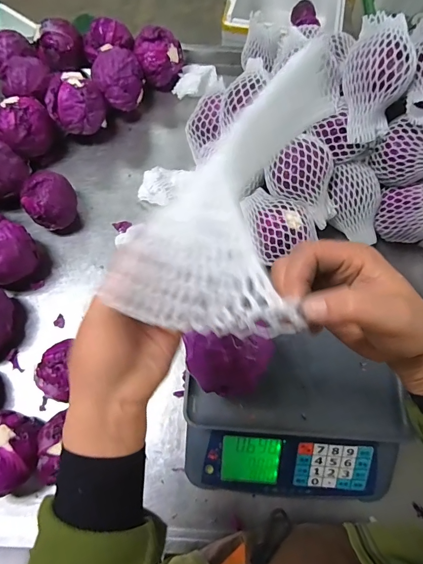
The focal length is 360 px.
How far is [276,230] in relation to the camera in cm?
64.8

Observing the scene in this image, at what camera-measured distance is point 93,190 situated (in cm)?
80.7

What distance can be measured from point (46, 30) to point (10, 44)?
0.09m

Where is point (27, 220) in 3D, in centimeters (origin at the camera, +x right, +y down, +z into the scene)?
(-39.1, -12.8, 77.7)

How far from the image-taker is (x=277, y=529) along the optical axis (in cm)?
41.7

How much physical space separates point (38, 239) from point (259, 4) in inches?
60.31

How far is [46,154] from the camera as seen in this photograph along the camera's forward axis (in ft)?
2.69

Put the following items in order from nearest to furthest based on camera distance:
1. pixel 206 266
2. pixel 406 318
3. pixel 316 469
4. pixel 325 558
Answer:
pixel 406 318 < pixel 206 266 < pixel 325 558 < pixel 316 469

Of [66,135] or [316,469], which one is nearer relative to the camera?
[316,469]

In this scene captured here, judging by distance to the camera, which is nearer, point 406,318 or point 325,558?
point 406,318

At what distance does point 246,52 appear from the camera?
862mm

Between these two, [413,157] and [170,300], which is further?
[413,157]

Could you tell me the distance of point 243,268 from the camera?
24.0 centimetres

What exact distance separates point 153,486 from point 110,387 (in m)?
0.42

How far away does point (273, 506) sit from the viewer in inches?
22.67

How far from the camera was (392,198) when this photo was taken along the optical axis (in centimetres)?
69.4

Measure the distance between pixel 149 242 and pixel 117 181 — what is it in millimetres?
617

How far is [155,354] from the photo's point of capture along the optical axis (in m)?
0.28

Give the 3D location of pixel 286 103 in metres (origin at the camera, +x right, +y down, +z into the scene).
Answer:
(0.054, -0.129, 0.265)

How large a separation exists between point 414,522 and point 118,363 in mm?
598

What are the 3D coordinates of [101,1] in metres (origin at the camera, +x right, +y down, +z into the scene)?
(-0.585, -1.491, 2.000)

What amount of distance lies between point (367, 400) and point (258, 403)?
0.16 m

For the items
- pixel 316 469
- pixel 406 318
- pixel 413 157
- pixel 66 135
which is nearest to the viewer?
pixel 406 318
